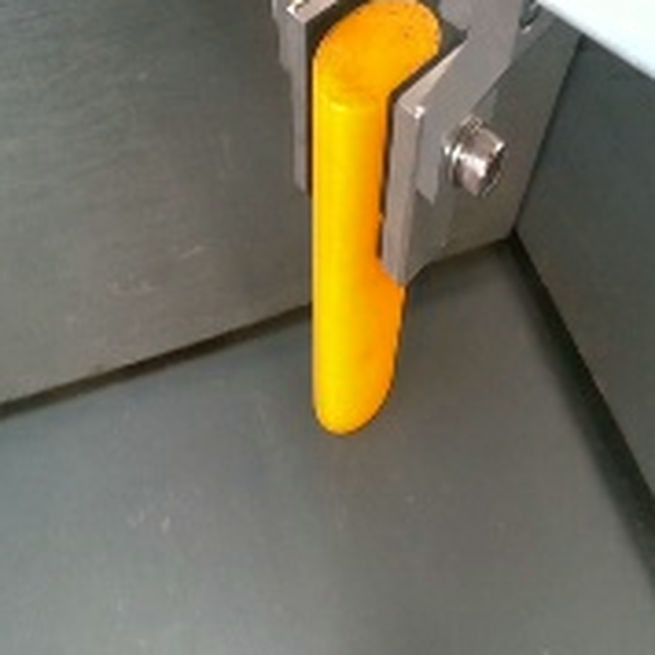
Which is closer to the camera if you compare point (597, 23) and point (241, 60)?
Point (597, 23)
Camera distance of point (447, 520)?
Roughly 0.181 m
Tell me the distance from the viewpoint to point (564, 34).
Roughly 0.216 m
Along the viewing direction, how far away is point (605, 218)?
Roughly 0.200 m
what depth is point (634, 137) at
Roughly 0.198 m
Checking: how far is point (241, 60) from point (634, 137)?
Roughly 0.137 m
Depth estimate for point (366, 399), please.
Roughly 0.186 m
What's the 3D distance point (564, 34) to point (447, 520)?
Roughly 0.143 m
